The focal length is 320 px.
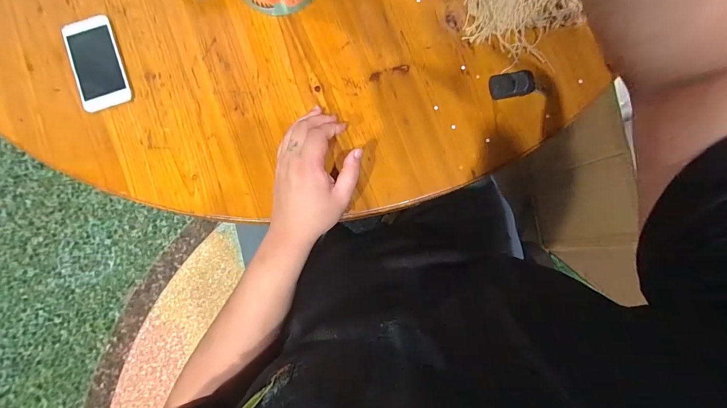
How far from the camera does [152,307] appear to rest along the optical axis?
1137 mm

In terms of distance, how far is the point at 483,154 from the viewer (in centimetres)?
45.7

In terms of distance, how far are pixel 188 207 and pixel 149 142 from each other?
109mm

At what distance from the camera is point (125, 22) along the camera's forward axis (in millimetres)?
461

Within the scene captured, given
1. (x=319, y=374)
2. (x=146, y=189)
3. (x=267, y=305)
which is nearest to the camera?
(x=319, y=374)

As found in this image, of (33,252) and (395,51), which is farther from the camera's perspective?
(33,252)

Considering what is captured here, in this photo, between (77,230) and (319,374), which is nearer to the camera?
(319,374)

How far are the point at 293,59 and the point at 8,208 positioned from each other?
1402 mm

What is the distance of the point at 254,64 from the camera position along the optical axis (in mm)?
463

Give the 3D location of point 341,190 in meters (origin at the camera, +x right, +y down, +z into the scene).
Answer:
(-0.027, -0.016, 0.382)

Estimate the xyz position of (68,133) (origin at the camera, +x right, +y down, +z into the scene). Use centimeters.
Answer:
(-40.7, -9.7, 44.1)

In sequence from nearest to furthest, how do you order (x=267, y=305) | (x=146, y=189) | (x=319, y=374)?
(x=319, y=374)
(x=267, y=305)
(x=146, y=189)

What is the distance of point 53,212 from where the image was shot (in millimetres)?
1181

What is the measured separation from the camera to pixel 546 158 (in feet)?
2.280

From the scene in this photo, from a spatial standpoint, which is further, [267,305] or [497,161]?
[497,161]

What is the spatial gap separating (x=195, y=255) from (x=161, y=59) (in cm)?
87.2

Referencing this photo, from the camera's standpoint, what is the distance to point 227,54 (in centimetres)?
46.3

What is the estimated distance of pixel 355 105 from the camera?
0.460m

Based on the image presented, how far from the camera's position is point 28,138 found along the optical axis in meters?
0.438

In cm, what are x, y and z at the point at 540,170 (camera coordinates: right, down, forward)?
(39.8, -7.4, 71.9)

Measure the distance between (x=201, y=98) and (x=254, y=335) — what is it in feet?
1.085

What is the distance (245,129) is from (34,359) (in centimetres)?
133.7

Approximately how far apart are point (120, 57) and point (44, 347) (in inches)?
48.38
